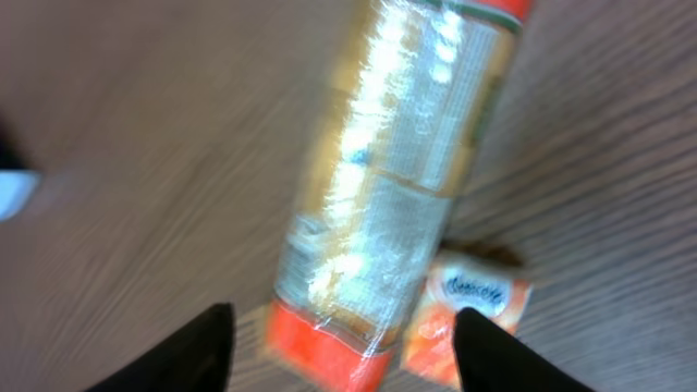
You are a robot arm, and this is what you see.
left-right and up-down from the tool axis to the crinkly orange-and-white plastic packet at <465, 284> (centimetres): right: 6, down: 5
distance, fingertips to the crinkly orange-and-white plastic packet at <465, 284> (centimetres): 11
